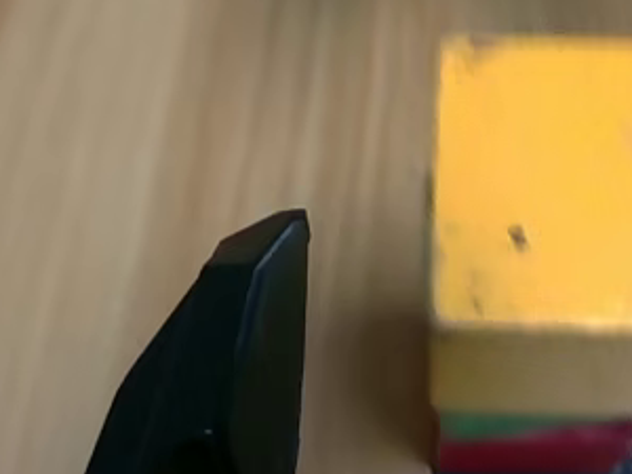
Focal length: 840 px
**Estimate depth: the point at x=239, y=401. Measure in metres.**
Approximately 0.087m.

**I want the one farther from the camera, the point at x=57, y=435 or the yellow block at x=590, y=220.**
I think the point at x=57, y=435.

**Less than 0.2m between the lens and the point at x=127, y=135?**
No

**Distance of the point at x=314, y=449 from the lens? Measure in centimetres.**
Roughly 20.1cm from the viewpoint.

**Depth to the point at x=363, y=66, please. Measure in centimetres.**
Maybe 24.6cm.

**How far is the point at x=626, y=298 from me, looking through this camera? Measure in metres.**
0.103m or so.

